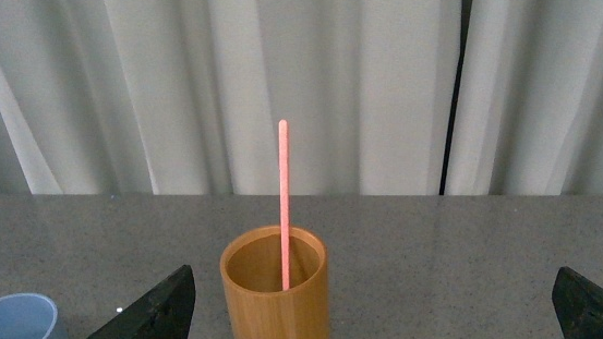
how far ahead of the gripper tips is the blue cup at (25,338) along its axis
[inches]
roughly 6.2 inches
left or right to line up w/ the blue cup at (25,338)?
left
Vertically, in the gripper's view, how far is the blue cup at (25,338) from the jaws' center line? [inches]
8.3 inches down
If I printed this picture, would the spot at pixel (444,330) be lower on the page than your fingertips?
yes
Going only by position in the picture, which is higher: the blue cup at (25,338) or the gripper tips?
the gripper tips
